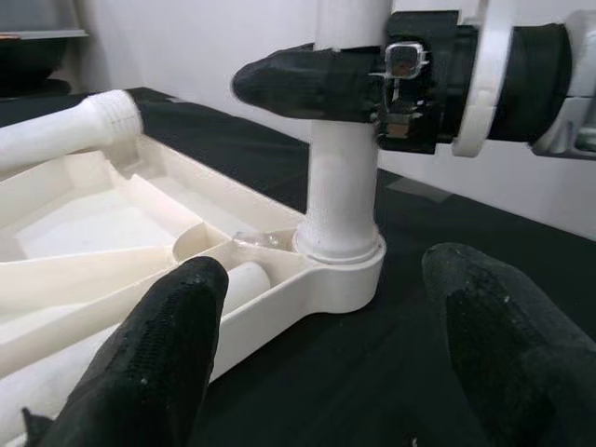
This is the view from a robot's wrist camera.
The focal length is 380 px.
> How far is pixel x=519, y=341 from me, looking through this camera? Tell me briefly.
Looks like 6.2 cm.
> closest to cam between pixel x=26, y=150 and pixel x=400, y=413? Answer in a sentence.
Pretty sure it's pixel x=400, y=413.
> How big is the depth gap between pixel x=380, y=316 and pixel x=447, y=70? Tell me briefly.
Estimated 10.7 cm.
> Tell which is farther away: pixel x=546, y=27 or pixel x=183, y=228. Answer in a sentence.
The more distant is pixel x=183, y=228.
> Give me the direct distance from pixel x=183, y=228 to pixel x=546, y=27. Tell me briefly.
26.5 cm
